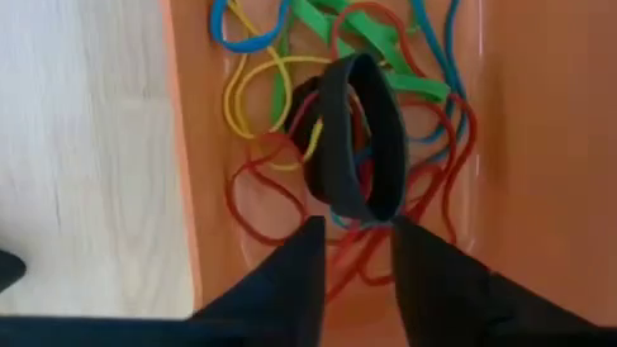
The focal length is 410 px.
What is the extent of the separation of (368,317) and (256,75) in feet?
0.399

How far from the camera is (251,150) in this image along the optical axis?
0.584 ft

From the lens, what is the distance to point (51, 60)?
0.543ft

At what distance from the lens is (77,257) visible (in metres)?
0.185

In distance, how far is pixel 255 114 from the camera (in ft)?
0.571

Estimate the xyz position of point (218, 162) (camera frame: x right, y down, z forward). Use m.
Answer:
(-0.037, -0.004, 0.167)

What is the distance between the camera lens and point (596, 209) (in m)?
0.134

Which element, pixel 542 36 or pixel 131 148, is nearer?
pixel 542 36

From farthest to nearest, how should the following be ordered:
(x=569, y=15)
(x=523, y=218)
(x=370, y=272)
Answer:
(x=370, y=272), (x=523, y=218), (x=569, y=15)

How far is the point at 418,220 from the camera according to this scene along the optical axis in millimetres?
194

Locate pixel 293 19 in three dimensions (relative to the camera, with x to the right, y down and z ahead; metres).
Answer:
(-0.006, -0.063, 0.165)

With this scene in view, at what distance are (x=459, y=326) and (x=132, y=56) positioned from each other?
0.160m

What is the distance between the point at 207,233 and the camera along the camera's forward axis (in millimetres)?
145

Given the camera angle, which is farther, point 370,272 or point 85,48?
point 370,272

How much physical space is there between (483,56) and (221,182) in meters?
0.127

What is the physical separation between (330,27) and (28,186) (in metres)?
0.145

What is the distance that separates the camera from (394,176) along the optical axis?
14.4cm
